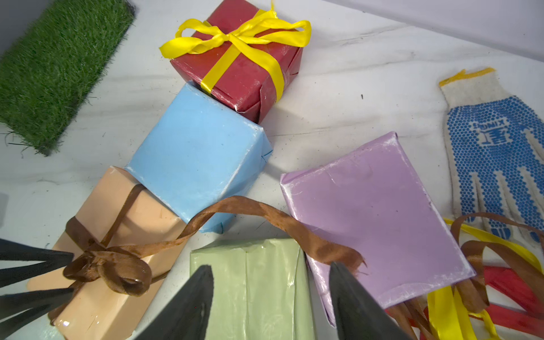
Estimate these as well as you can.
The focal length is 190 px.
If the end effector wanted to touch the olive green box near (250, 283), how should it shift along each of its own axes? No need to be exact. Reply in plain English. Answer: The arm brings its fingertips to the olive green box near (250, 283) by translating the gripper 20 mm to the left, 101 mm down and 63 mm forward.
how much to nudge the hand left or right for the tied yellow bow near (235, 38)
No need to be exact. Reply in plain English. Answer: Laterally, the tied yellow bow near (235, 38) lies away from the gripper tips by 46 mm to the left.
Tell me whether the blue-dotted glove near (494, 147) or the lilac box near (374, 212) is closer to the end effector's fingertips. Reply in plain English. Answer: Between the blue-dotted glove near (494, 147) and the lilac box near (374, 212), the closer to the fingers is the lilac box.
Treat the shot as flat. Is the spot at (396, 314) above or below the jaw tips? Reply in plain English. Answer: In the shot, the spot at (396, 314) is below the jaw tips.
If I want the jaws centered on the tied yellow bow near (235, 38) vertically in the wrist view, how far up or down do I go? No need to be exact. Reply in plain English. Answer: The end-effector-frame vertical offset from the gripper line to the tied yellow bow near (235, 38) comes out to 115 mm up.
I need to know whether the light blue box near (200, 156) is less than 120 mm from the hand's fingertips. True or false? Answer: false
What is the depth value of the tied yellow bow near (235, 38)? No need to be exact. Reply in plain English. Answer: The depth of the tied yellow bow near (235, 38) is 251 mm.
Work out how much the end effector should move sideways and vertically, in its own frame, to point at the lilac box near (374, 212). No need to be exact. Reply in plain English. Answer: In the gripper frame, pointing the fingers straight at the lilac box near (374, 212) calls for a shift of 102 mm to the right and 33 mm down.
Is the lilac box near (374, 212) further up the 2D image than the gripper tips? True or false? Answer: True.
